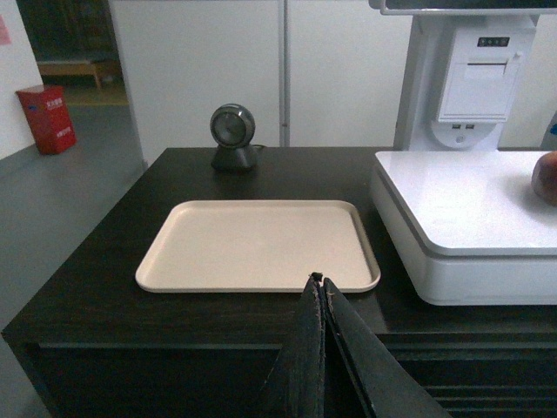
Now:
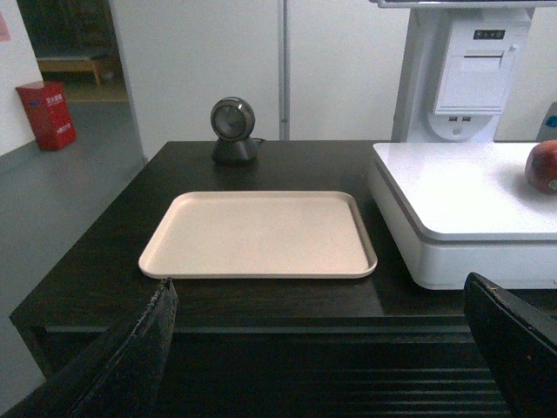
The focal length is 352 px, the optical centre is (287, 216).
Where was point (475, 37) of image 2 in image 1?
[479, 45]
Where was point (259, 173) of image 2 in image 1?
[260, 181]
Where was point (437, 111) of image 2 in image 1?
[440, 119]
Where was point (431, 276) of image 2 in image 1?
[436, 291]
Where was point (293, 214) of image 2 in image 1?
[294, 224]
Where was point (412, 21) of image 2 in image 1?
[415, 28]
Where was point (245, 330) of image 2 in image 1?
[245, 347]
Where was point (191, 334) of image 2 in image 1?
[189, 351]
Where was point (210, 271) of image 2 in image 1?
[209, 284]
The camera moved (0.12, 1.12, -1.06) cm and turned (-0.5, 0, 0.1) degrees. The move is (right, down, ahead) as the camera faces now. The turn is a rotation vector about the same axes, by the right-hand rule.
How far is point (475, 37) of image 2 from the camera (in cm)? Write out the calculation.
Same point in image 1: (479, 45)
Lens distortion: small
Corrected for the turn = (479, 45) rotated by (0.5, 0, -0.1) degrees = (480, 41)
Disparity in x = 480 - 475 = 5 px, too small to triangulate
Depth: about 54.9 cm
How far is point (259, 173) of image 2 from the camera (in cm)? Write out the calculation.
Same point in image 1: (260, 181)
Lens distortion: small
Corrected for the turn = (260, 181) rotated by (0.5, 0, -0.1) degrees = (260, 178)
Disparity in y = 178 - 173 = 5 px, too small to triangulate
Depth: about 70.2 cm
